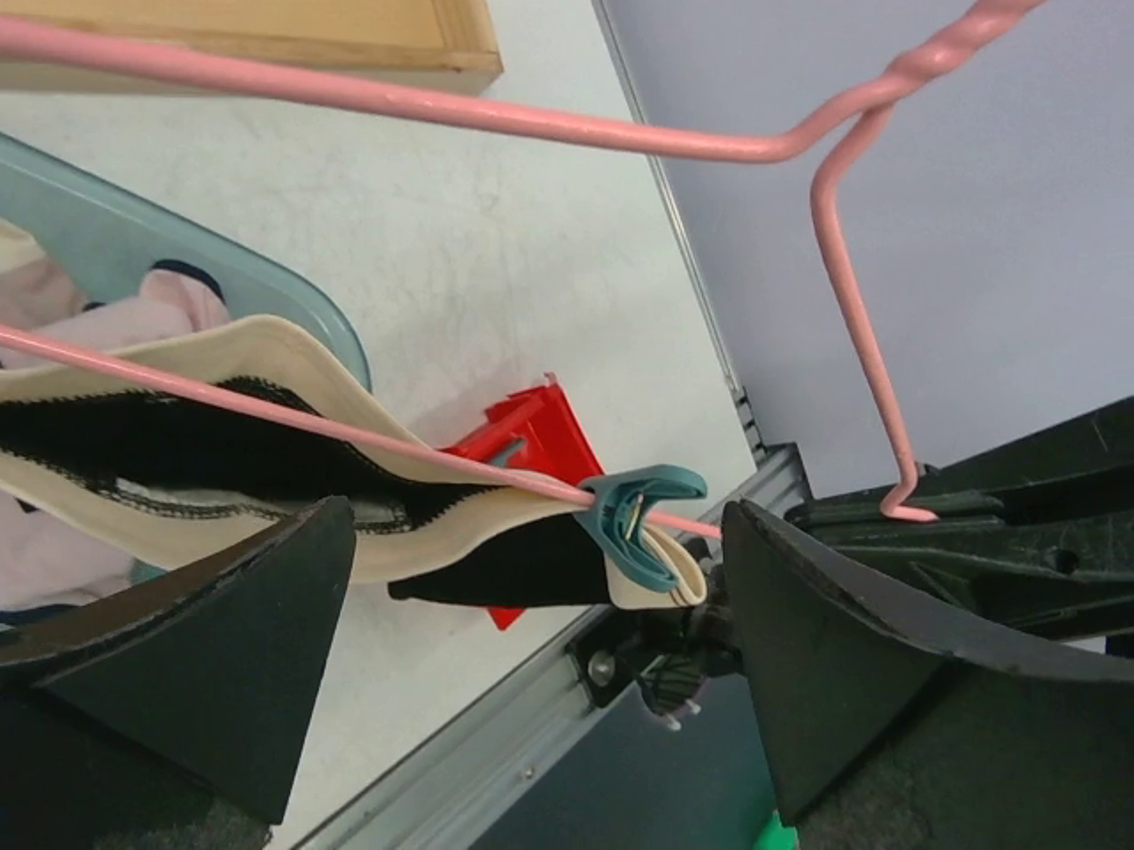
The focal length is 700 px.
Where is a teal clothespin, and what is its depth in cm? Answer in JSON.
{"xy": [628, 494], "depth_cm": 19.9}
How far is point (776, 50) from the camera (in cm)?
67.0
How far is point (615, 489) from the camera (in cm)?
20.1
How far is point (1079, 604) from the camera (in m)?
0.23
